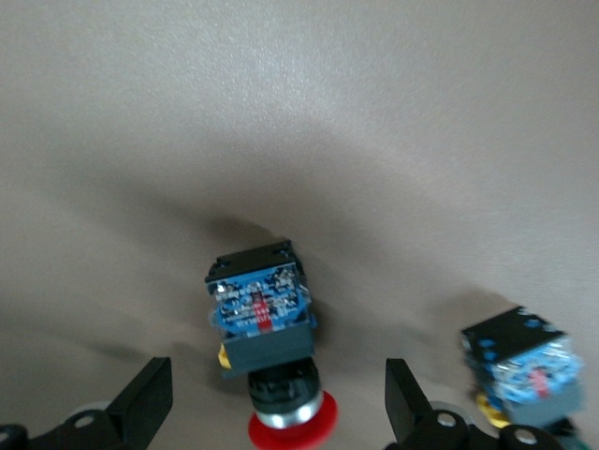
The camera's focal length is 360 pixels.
Input: What's the distance between the spot at (519, 125) and the spot at (233, 336) in mm?
Output: 151 mm
Input: Can you see a red-capped button? Write 1 for yes and 0 for no.
Output: 1
Input: How far back from the lens is the spot at (332, 55) in mm?
Output: 141 mm
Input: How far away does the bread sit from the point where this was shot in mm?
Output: not found
